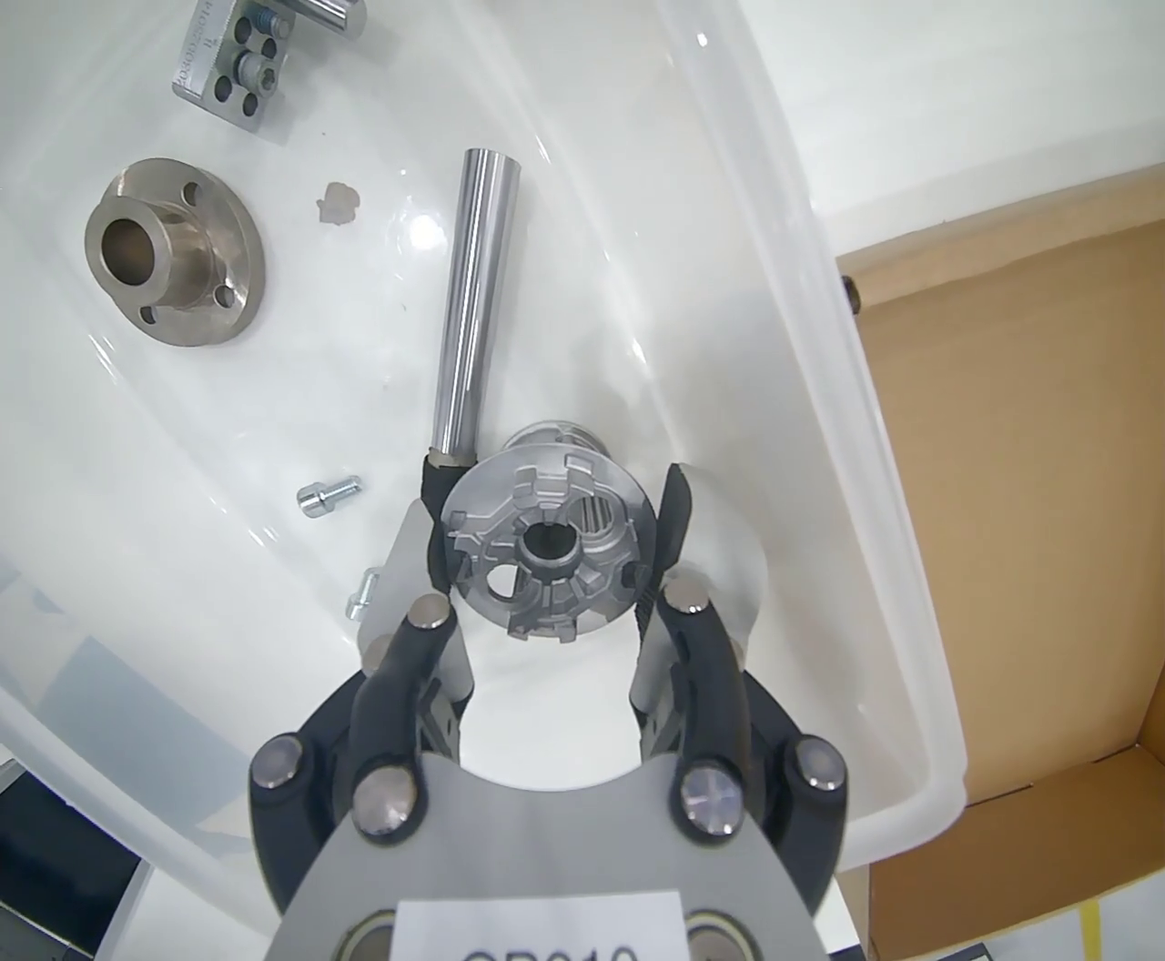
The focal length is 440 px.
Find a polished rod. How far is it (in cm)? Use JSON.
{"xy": [473, 300], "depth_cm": 13.8}
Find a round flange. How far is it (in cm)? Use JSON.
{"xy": [174, 265], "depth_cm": 12.4}
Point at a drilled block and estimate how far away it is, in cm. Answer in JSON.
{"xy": [232, 65], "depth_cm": 10.7}
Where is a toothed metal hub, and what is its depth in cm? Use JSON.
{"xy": [546, 537], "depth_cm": 11.3}
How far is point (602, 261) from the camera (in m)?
0.140
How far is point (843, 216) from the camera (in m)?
0.133
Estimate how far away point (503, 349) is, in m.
0.153
